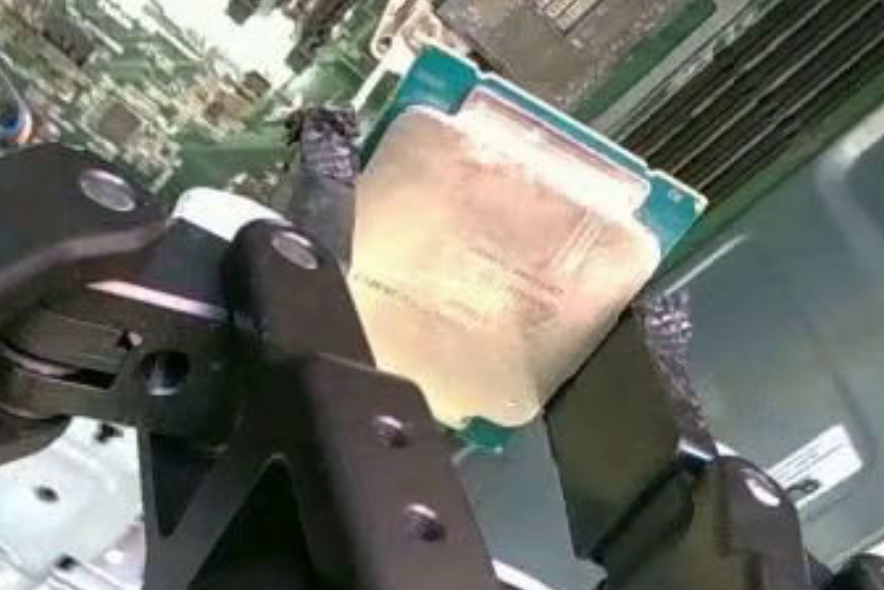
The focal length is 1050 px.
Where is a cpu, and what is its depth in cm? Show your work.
Pixel: (477, 222)
Edge pixels: (355, 179), (606, 328)
Size in the image = √((606 - 355)² + (328 - 179)²) = 292 px
Physical size ≈ 4.2 cm
Distance from the camera = focal length × physical size / size in the image = 1050 × 4.2 / 292 = 15.1 cm
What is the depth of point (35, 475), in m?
0.295
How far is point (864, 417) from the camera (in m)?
0.247
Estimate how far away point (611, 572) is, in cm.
12.8
